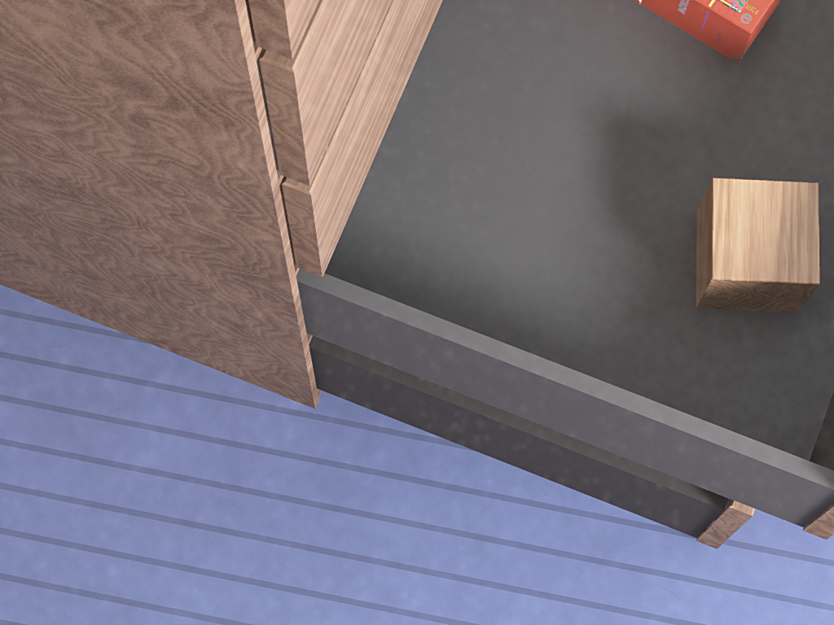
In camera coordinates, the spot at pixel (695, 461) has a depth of 87 centimeters.
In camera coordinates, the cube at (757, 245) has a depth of 89 centimeters.
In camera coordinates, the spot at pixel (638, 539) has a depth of 103 centimeters.
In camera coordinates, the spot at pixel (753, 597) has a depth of 102 centimeters.
